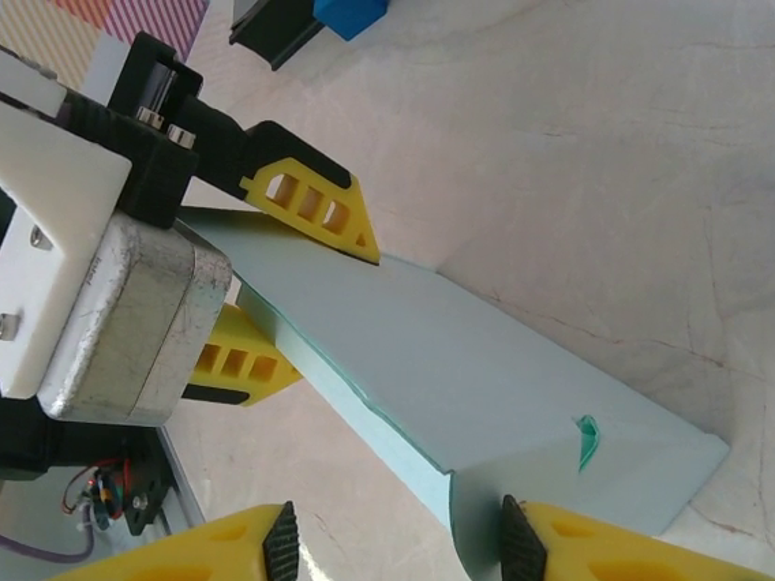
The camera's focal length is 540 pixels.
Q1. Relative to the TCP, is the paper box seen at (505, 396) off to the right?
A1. Yes

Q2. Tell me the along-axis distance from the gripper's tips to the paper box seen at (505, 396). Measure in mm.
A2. 42

